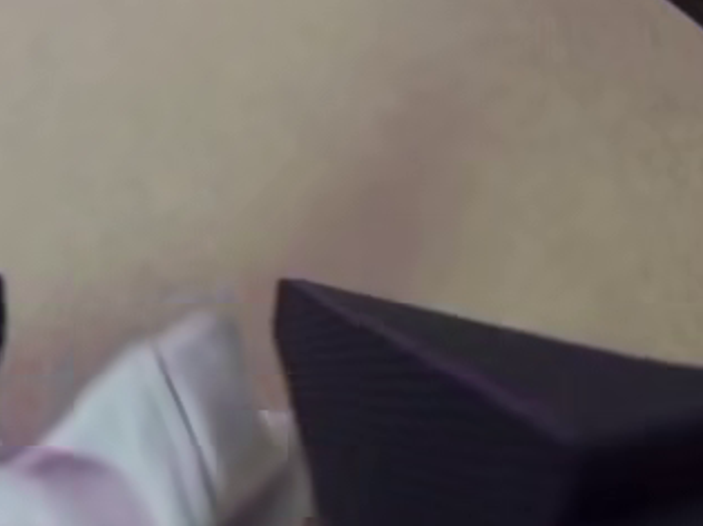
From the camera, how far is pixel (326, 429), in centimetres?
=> around 9.4 centimetres
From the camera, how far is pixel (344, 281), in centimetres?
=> around 21.8 centimetres
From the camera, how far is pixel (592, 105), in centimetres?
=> around 23.3 centimetres
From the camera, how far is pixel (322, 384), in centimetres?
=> around 9.5 centimetres
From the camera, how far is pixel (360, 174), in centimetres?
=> around 23.2 centimetres
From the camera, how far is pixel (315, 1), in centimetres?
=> around 26.2 centimetres
